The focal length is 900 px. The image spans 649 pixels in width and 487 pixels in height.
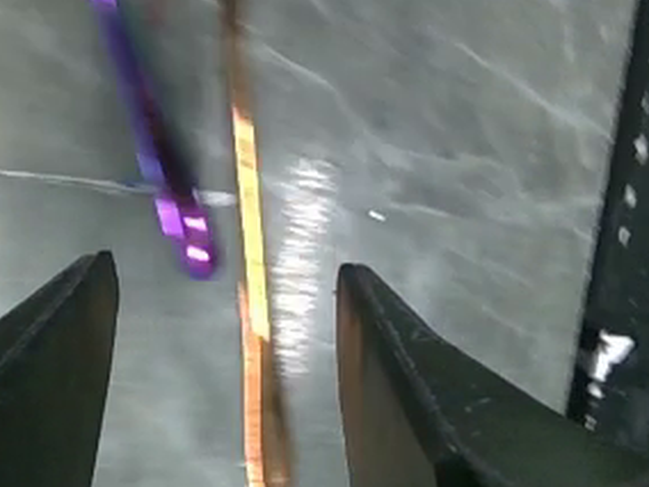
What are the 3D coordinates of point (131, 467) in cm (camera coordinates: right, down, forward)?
(-5.2, 5.9, 23.9)

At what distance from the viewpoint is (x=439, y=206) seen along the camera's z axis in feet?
0.80

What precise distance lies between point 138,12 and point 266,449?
0.12m

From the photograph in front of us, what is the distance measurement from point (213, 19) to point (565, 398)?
0.480 ft

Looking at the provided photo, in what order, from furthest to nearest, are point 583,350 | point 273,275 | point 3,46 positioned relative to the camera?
1. point 583,350
2. point 273,275
3. point 3,46

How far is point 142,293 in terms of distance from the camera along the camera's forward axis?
0.23 meters

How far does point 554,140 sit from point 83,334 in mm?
163

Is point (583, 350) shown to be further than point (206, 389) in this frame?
Yes

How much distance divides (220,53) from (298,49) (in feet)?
0.07

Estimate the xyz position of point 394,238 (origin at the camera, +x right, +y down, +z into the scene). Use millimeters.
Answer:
(18, -2, 243)

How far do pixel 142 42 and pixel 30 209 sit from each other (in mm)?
50

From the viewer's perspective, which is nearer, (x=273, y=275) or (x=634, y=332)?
(x=273, y=275)

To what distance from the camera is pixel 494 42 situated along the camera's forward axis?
0.24 meters

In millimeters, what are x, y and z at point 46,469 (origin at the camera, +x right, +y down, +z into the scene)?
(-32, 26, 103)

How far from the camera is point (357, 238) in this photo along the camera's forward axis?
0.788 ft

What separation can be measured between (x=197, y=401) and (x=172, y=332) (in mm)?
20

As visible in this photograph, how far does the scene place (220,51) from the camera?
221 mm

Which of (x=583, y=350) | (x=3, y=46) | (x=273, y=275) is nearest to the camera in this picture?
(x=3, y=46)

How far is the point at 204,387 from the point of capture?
0.24 metres

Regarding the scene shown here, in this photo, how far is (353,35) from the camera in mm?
228

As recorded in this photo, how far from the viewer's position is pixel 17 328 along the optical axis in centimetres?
10.9

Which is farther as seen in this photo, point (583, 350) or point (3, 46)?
point (583, 350)

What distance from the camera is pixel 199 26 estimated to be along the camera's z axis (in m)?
0.22
